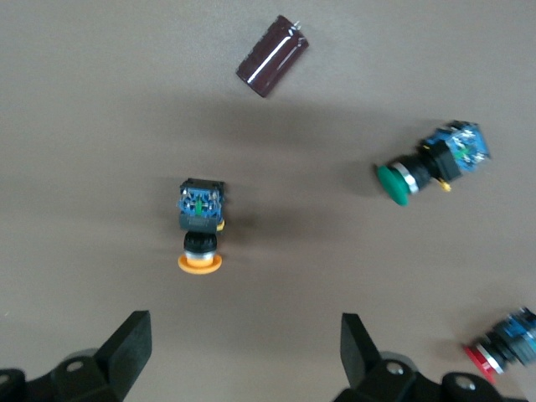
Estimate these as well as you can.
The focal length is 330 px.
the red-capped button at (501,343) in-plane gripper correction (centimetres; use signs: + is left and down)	(-24.9, 10.4)
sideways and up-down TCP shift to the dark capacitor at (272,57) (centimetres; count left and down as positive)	(-1.3, -15.4)
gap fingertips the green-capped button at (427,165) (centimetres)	18.8
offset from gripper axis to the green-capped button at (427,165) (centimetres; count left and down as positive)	(-13.7, -7.8)
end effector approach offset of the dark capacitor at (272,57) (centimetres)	8.4
